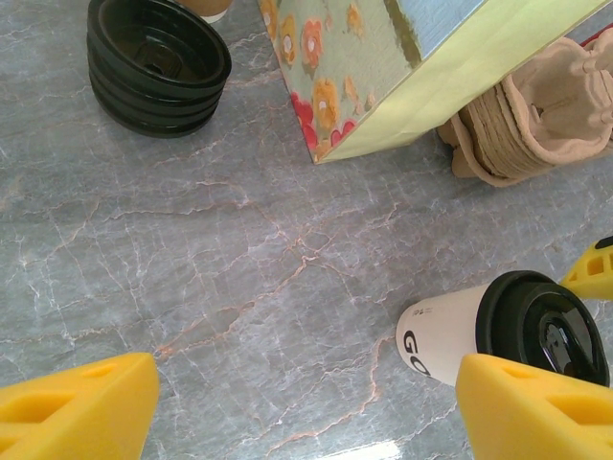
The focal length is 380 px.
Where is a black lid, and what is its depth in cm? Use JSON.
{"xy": [533, 323], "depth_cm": 21.1}
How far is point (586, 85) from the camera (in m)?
0.317
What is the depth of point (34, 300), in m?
0.238
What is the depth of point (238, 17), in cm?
33.6
